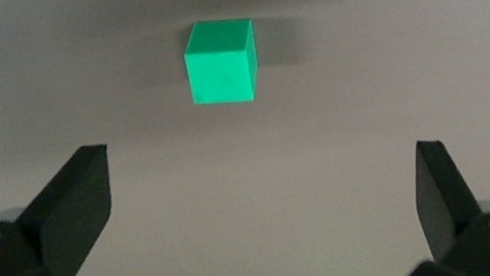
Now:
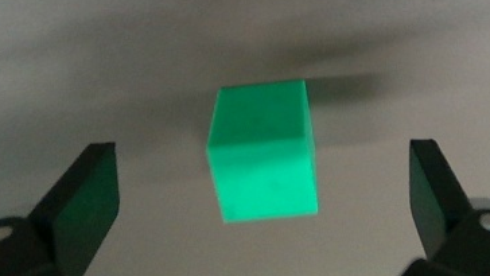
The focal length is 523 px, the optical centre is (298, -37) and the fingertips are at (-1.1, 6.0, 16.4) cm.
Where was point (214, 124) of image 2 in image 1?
[190, 43]
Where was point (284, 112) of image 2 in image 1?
[234, 36]
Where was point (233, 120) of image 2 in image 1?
[201, 40]
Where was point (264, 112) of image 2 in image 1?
[221, 36]
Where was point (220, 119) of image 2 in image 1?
[193, 39]
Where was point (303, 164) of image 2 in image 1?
[244, 67]
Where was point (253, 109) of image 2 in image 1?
[216, 34]
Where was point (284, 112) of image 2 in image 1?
[234, 36]
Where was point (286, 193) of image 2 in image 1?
[233, 85]
